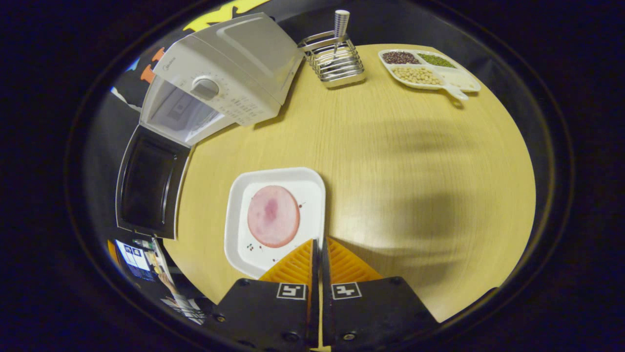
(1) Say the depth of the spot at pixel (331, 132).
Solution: 7.3 inches.
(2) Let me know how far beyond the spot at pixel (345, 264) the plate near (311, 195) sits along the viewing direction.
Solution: 2.8 inches.
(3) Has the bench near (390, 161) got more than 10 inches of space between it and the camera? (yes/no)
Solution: No.
